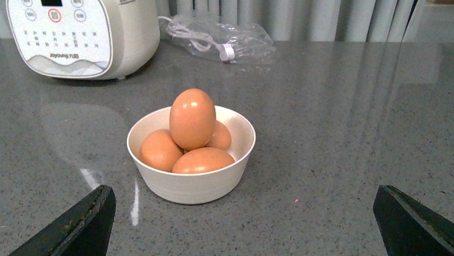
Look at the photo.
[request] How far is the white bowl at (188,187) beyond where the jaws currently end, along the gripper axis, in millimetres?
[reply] Around 122 millimetres
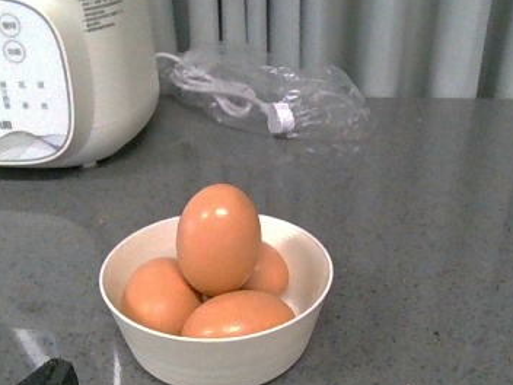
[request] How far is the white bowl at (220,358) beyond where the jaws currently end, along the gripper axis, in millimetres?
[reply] Around 121 millimetres
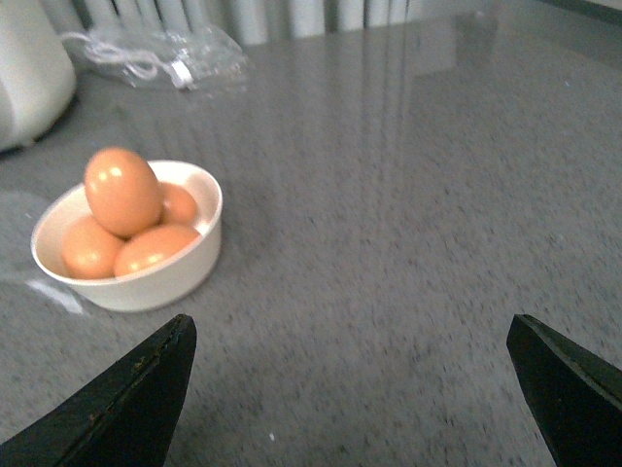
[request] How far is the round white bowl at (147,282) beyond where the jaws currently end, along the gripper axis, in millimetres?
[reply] Around 98 millimetres
